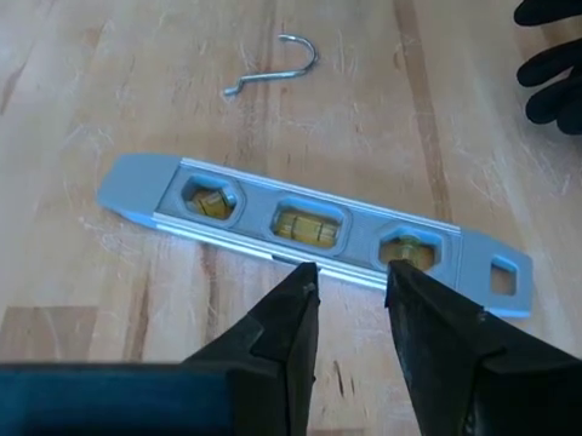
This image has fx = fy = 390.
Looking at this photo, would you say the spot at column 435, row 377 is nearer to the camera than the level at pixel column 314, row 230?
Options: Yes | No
Yes
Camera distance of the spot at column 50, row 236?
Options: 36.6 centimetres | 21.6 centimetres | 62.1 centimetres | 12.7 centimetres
21.6 centimetres
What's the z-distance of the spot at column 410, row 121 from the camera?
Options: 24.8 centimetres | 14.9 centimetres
24.8 centimetres
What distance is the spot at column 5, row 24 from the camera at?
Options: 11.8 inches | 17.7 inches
11.8 inches
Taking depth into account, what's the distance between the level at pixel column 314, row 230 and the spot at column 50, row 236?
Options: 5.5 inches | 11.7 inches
5.5 inches
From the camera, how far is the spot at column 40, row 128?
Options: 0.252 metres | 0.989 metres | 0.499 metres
0.252 metres
